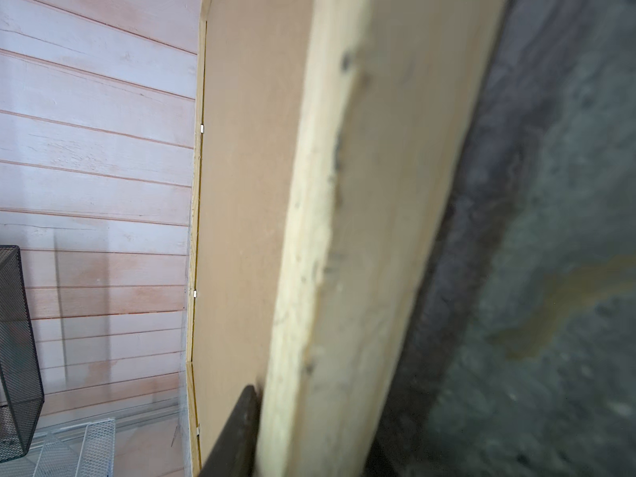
depth at the surface at column 9, row 443 - 41.0 centimetres
the surface at column 91, row 392 z-depth - 57.0 centimetres
farther one between the surface at column 324, row 381 and the surface at column 25, row 443 - the surface at column 25, row 443
the surface at column 117, row 203 observed depth - 46.3 centimetres
measured distance the surface at column 324, row 381 to the surface at column 84, row 34 - 55.3 centimetres
the surface at column 84, row 34 observed depth - 36.7 centimetres
